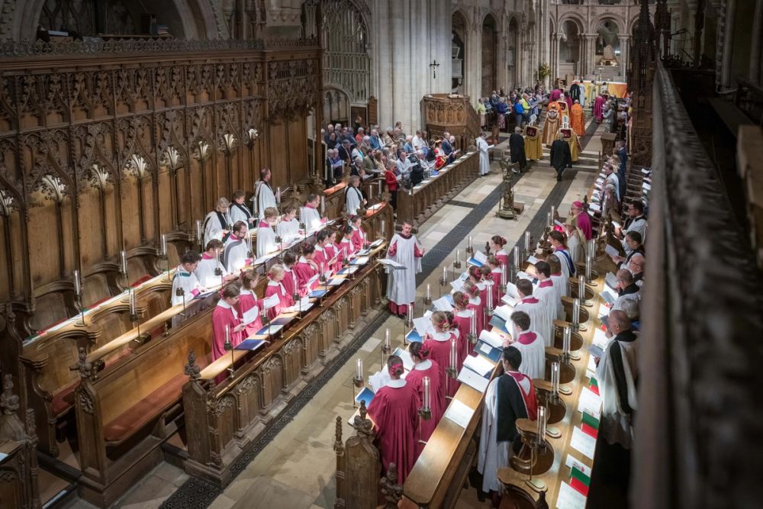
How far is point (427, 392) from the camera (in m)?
6.691
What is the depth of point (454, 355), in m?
7.586
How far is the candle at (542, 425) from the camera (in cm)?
552.0
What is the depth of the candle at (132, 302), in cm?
871.1
